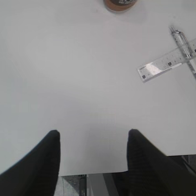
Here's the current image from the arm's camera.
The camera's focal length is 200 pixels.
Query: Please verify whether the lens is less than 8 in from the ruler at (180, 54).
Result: no
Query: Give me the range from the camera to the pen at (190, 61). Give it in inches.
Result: Depth: 14.2 in.
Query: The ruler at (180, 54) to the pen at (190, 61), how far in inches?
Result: Roughly 0.8 in in a straight line.
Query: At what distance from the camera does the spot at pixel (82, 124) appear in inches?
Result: I'd say 14.1 in.
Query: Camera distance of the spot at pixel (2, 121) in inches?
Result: The depth is 13.5 in.
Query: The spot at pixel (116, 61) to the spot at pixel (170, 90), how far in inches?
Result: About 4.4 in apart.
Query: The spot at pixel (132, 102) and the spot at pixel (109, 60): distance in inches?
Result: They're about 3.4 in apart.
